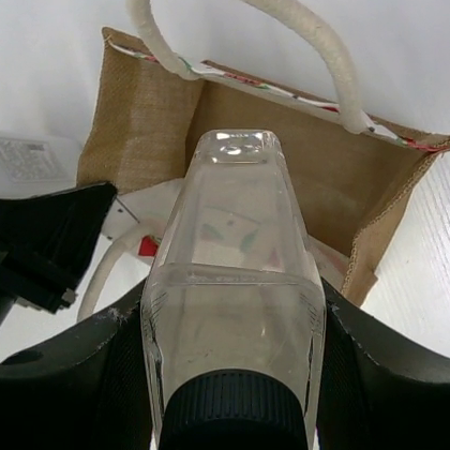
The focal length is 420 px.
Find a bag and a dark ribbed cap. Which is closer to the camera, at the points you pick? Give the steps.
Bag: pixel (356, 173), depth ≈ 37.2 cm
Dark ribbed cap: pixel (237, 419), depth ≈ 8.1 cm
Comparison: 8.1 < 37.2
Answer: dark ribbed cap
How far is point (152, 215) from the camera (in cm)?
31.6
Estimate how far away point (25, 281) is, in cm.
23.9
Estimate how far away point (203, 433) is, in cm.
8.1
